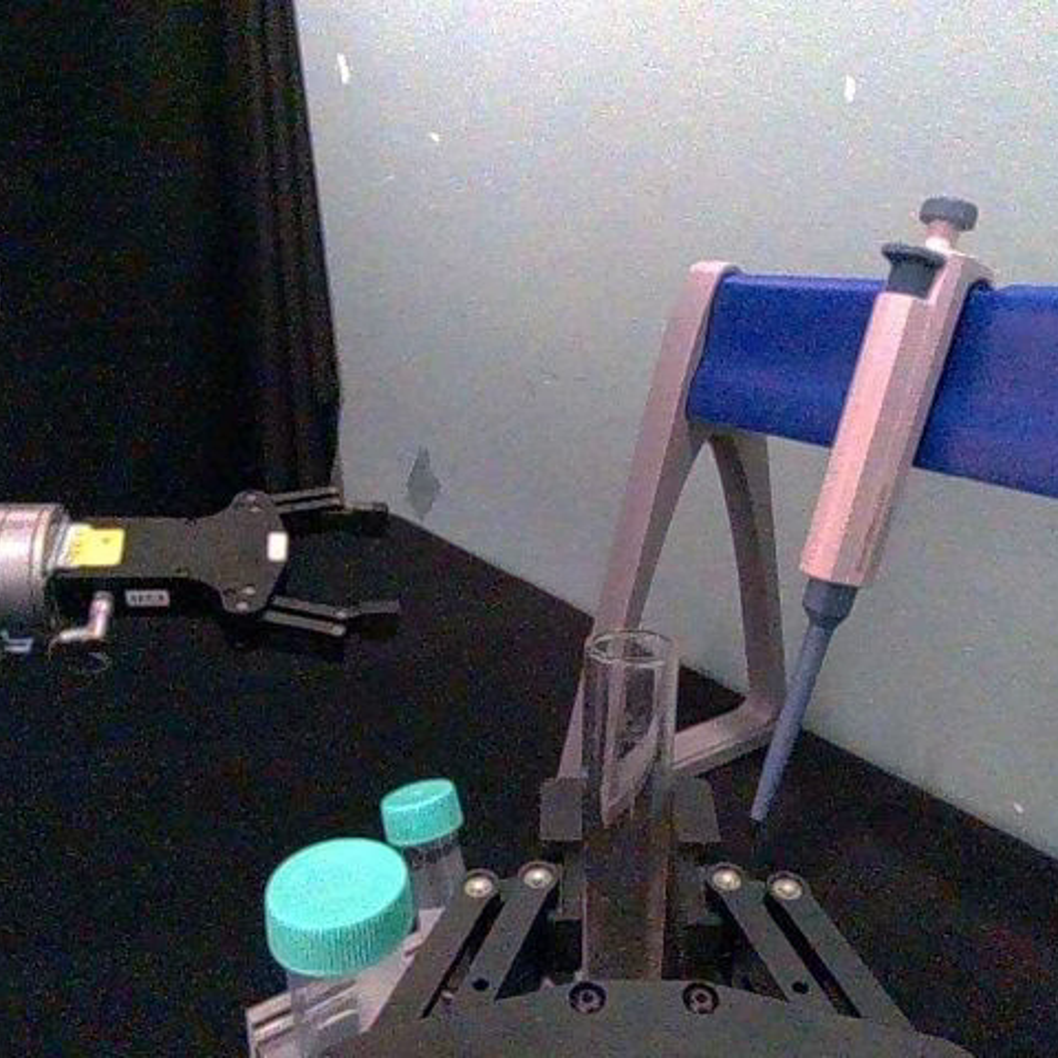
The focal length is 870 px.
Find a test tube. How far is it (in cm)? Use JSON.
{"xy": [627, 909], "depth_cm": 14.6}
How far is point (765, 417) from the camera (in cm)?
36.7
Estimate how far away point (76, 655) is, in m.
0.365
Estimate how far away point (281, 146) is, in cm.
95.1
